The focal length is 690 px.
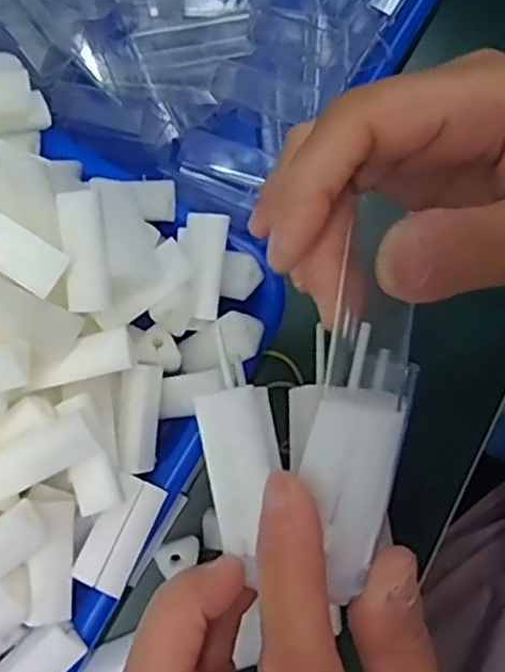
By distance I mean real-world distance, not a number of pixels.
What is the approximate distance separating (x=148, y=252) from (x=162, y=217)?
4.0cm

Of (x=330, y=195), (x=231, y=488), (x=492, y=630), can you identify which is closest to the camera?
(x=330, y=195)

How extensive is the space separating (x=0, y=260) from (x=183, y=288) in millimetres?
75

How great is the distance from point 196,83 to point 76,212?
12.2 centimetres

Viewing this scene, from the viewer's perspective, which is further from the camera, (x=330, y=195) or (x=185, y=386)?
(x=185, y=386)

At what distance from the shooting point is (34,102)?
11.47 inches

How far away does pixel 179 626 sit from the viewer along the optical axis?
0.561 feet

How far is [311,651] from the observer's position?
15.9 centimetres

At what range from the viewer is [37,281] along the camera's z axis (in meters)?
0.245

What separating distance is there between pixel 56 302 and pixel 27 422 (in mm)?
47

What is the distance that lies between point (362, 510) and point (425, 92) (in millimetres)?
106

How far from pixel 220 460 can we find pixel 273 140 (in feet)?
0.668

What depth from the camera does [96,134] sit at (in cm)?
33.7

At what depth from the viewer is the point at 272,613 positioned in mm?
163

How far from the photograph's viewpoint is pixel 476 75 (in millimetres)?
174

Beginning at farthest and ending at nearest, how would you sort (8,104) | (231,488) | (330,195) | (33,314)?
1. (8,104)
2. (33,314)
3. (231,488)
4. (330,195)

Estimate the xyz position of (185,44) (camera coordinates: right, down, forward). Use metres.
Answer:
(-0.033, -0.143, 0.332)

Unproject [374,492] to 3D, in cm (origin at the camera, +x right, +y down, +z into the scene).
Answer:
(3.1, 4.0, 18.2)

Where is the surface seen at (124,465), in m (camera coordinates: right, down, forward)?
(-0.054, 0.054, 0.286)

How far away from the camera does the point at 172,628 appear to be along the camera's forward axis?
17.0 centimetres

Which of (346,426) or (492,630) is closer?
(346,426)

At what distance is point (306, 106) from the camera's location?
1.101ft

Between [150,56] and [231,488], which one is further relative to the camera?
[150,56]
